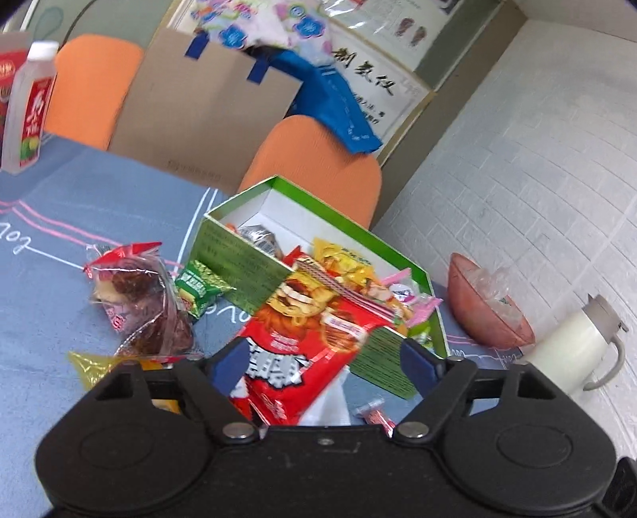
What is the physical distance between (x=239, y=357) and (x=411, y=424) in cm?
8.3

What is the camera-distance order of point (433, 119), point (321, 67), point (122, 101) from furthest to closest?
1. point (433, 119)
2. point (321, 67)
3. point (122, 101)

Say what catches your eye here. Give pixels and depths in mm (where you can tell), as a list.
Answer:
- white jug (573,351): 367 mm
- yellow packet (100,366)
- green box (242,255): 242 mm
- pink bowl (485,307): 447 mm
- red snack bag (306,338): 187 mm
- cardboard bag (198,111): 597 mm

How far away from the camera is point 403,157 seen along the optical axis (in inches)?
41.59

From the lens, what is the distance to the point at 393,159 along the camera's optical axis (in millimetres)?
1058

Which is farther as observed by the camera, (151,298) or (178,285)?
(178,285)

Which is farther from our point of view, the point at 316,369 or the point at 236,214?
the point at 236,214

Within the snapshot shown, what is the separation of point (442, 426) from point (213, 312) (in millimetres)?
228

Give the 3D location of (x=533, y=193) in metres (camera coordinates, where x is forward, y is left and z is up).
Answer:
(0.631, -0.550, 0.207)

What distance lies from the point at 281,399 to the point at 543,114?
98.3cm

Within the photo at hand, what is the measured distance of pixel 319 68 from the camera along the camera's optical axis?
2.376 ft

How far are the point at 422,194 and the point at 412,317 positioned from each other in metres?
0.807

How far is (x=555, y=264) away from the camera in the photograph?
1.772 ft

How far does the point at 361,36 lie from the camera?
735 mm

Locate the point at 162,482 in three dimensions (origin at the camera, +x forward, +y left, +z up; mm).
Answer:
(38, 30, -39)

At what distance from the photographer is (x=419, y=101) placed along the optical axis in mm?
908

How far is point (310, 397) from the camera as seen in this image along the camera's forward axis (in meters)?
0.173

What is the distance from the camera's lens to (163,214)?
0.304 metres
